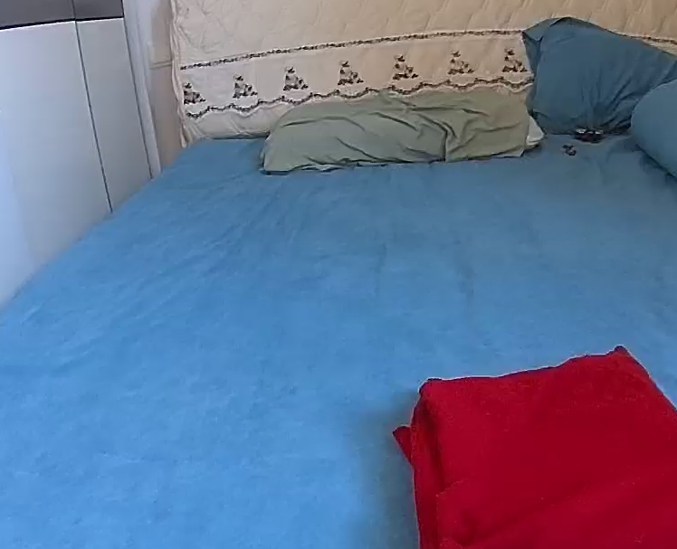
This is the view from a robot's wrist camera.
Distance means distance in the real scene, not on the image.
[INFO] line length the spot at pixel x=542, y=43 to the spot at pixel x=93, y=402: 1.5 m.
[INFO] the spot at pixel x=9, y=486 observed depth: 0.5 m.
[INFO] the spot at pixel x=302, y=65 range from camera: 1.9 m.
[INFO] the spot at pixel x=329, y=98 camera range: 1.9 m.
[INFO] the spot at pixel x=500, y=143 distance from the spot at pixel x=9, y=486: 1.2 m.
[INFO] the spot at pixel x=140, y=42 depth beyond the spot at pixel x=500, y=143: 0.6 m.
